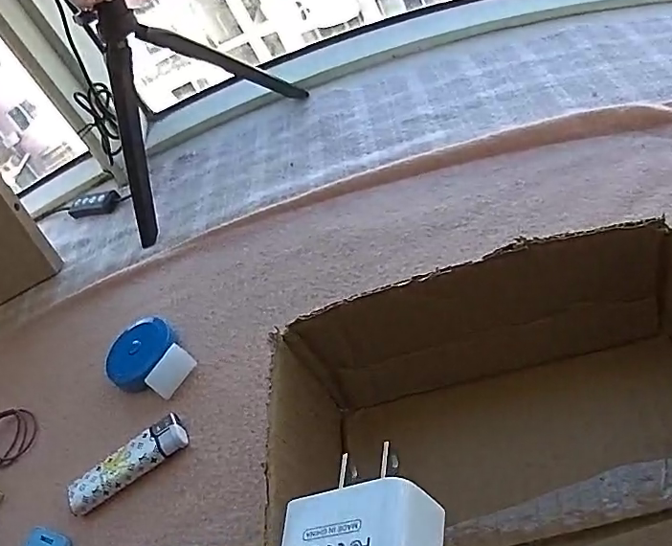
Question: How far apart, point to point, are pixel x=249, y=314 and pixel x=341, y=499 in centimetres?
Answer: 23.1 cm

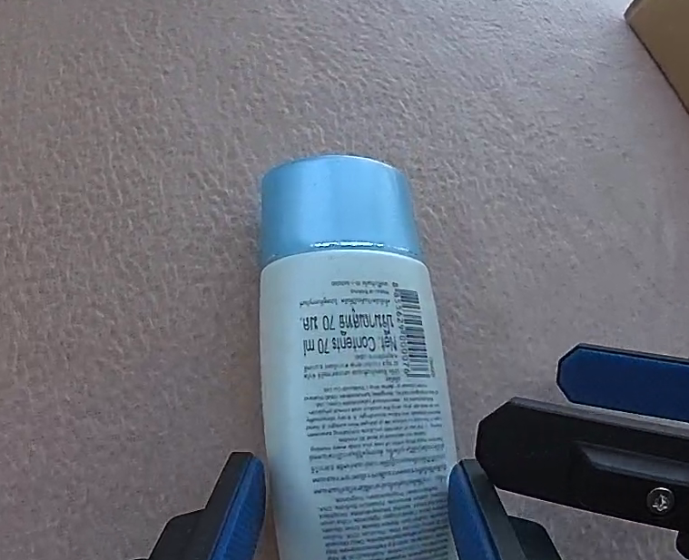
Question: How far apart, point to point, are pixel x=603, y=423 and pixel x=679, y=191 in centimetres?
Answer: 20.9 cm

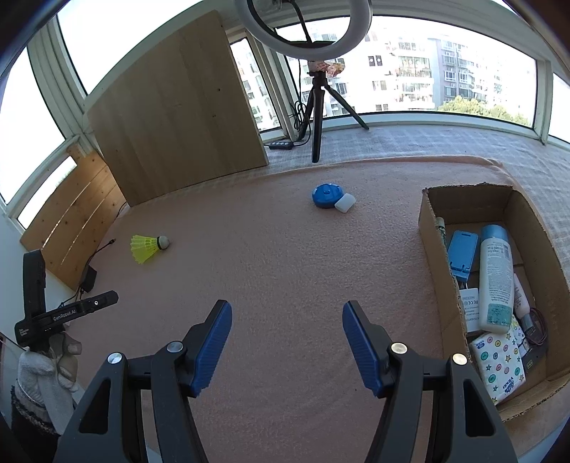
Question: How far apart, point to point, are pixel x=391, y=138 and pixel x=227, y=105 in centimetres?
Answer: 37.6 cm

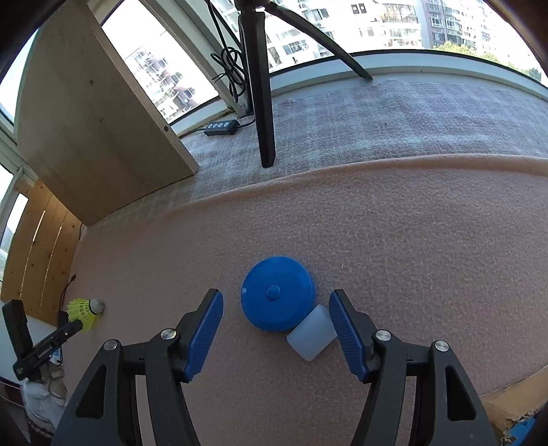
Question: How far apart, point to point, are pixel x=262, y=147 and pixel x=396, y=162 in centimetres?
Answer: 12.3 cm

